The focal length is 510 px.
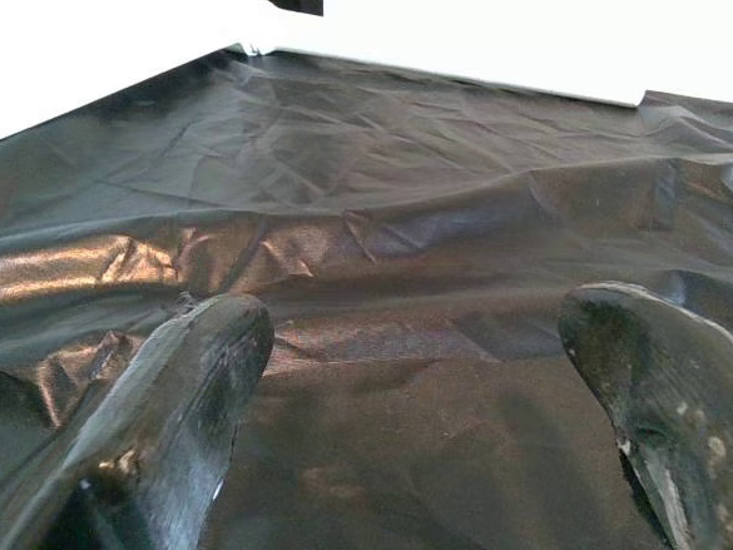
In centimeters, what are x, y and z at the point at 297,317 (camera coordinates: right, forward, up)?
(-2.5, 18.5, -1.5)

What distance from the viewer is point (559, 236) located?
9.43 inches

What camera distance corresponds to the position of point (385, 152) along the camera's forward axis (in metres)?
0.310

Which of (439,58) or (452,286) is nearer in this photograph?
(452,286)

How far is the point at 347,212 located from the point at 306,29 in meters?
0.304

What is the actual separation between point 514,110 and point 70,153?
30.7 centimetres

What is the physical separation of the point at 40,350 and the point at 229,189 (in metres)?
0.119

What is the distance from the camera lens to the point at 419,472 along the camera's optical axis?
6.13 inches

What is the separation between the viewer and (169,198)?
0.803ft

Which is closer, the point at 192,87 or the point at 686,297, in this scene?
the point at 686,297

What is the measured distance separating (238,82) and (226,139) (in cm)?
11.8

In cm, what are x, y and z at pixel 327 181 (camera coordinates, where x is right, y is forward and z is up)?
(-2.1, 27.0, 5.1)

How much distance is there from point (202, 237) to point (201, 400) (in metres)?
0.149

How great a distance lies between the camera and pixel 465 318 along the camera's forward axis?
0.191m

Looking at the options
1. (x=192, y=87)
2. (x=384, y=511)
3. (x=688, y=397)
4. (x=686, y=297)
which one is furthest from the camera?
(x=192, y=87)

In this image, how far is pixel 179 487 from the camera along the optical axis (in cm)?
6.6

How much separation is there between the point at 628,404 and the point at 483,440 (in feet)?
0.293

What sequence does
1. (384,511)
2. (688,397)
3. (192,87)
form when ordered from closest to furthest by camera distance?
(688,397) < (384,511) < (192,87)

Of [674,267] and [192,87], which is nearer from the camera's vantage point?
[674,267]

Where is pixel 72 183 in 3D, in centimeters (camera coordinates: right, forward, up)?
(-15.0, 25.8, 4.7)

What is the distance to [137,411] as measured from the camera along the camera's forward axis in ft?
0.205

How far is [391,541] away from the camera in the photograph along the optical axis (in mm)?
140

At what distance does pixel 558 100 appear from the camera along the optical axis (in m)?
0.415
